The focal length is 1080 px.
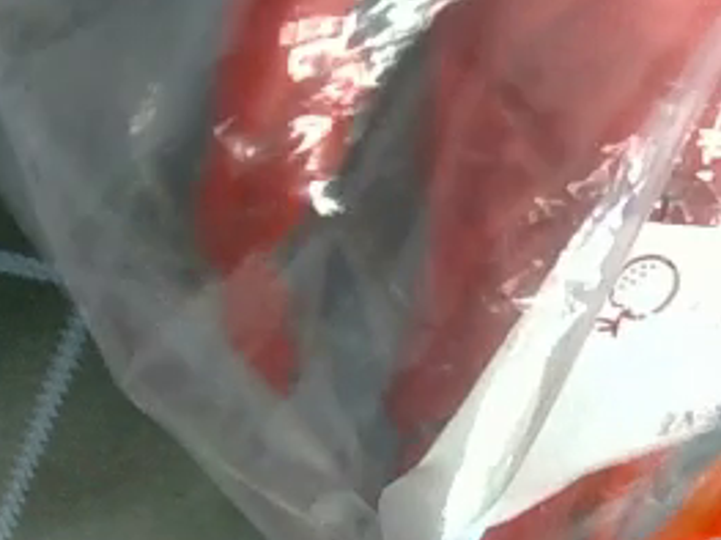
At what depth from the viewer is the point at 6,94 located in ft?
0.44

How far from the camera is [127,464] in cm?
17.2

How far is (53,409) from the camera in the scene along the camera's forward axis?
0.16 meters

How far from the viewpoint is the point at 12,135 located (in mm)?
136
